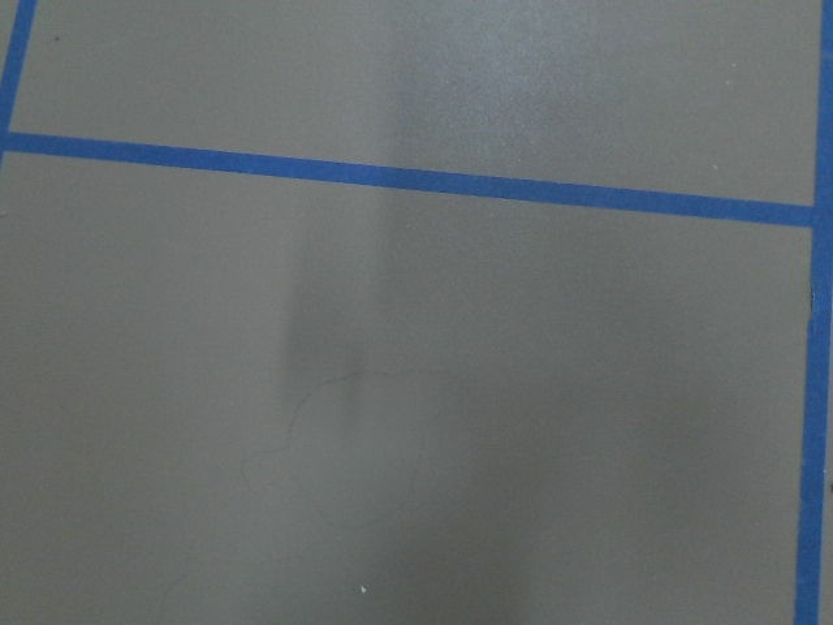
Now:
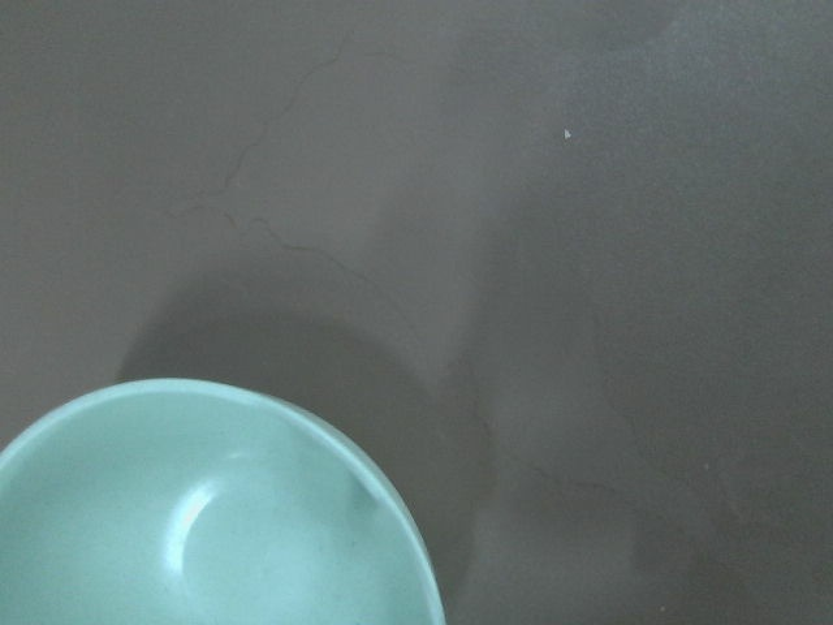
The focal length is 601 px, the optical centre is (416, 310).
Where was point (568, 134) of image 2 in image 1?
[363, 590]
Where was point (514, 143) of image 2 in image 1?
[328, 607]
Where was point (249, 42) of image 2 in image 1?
[116, 580]
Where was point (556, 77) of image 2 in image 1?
[343, 551]
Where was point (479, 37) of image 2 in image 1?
[282, 535]
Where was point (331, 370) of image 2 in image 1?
out of view
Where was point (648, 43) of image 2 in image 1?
[397, 511]
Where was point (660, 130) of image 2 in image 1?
[423, 571]
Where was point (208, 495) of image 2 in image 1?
out of view
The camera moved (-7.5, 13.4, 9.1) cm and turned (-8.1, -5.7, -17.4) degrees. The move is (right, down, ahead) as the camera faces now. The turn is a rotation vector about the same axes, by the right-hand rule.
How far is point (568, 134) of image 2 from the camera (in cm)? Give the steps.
Same point in image 1: (363, 590)
Lens distortion: small
Without the rotation = (363, 590) rotated by (8.1, 5.7, 17.4) degrees = (359, 474)
Disparity in y = 474 - 134 = 340 px
Pixels from centre = 474 - 310 = 164 px
Depth = (focal length · move down - pixels from centre · move ahead) / disparity = (601 · 13.4 - 164 · 9.1) / 340 = (8053.4 - 1492.4) / 340 = 6561 / 340 = 19.3 cm
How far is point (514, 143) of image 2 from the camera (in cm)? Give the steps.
Same point in image 1: (328, 607)
Lens distortion: small
Without the rotation = (328, 607) rotated by (8.1, 5.7, 17.4) degrees = (324, 477)
Disparity in y = 477 - 143 = 334 px
Pixels from centre = 477 - 310 = 167 px
Depth = (focal length · move down - pixels from centre · move ahead) / disparity = (601 · 13.4 - 167 · 9.1) / 334 = (8053.4 - 1519.7) / 334 = 6533.7 / 334 = 19.6 cm
